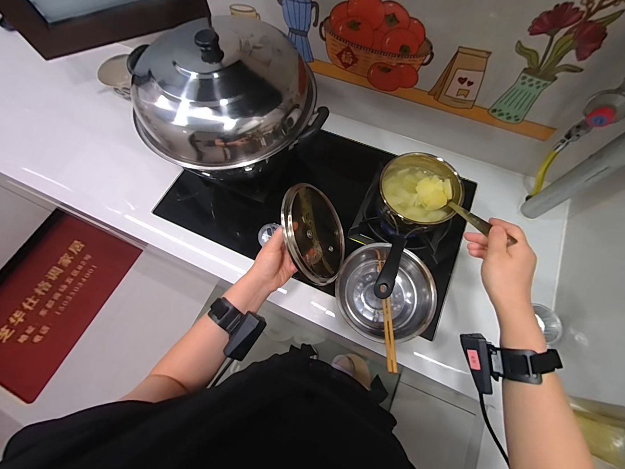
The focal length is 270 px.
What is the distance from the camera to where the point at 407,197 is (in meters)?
0.61

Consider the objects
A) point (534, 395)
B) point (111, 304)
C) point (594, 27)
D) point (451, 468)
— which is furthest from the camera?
point (111, 304)

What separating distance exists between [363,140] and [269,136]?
1.162 feet

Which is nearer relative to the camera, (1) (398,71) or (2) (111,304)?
(1) (398,71)

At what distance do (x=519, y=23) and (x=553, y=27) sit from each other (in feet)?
0.17

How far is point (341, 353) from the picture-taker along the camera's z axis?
1239mm

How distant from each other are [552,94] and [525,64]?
0.506 ft

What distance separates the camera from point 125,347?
1438 millimetres

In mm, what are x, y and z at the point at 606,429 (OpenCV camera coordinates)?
(506, 334, 468)

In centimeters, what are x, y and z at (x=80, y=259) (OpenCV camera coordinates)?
(-119.6, 12.9, 141.4)

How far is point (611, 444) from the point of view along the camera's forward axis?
0.46 meters

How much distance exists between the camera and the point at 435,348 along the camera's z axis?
0.59m

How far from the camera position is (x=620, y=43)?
1.556 feet

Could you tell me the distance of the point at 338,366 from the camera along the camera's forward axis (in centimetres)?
121.2

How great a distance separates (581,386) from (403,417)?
670 millimetres

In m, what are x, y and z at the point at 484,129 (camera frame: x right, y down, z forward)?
(0.464, -0.282, 0.736)

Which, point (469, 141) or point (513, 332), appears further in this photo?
point (469, 141)

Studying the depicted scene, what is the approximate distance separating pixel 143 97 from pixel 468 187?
784 mm

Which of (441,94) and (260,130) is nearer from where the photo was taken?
(260,130)

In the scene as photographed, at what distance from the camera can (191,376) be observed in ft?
1.26

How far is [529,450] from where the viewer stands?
0.961 ft

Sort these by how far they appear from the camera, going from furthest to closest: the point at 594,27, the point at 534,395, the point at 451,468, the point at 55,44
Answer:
the point at 55,44, the point at 451,468, the point at 594,27, the point at 534,395

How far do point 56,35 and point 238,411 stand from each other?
3.395 feet
